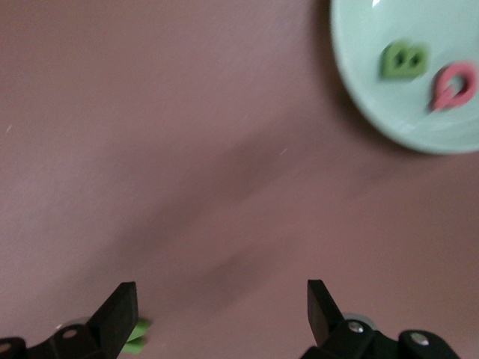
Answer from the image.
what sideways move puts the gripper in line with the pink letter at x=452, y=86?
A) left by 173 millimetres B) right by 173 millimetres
B) right by 173 millimetres
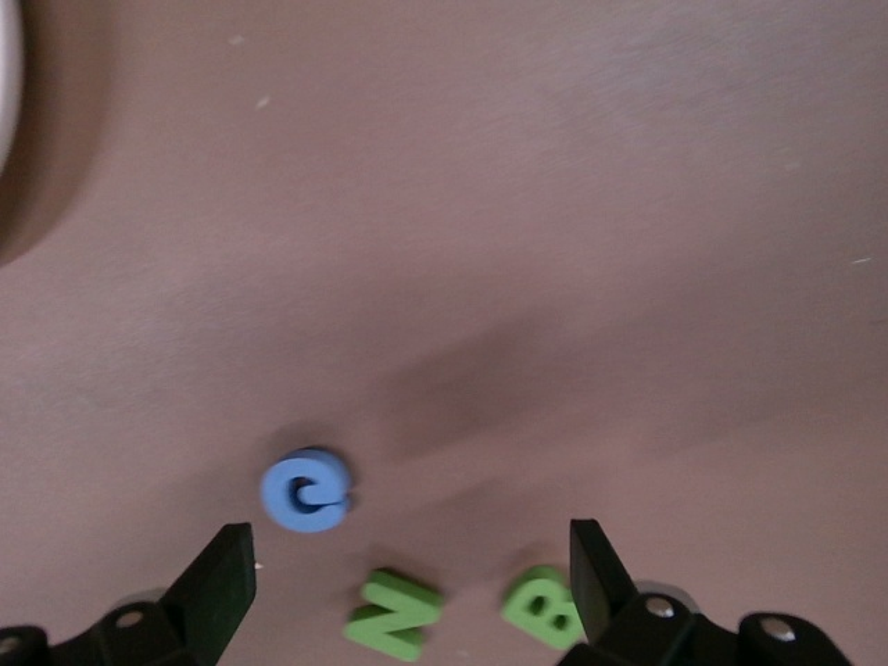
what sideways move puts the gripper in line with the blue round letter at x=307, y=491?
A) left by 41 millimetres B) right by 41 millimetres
A) left by 41 millimetres
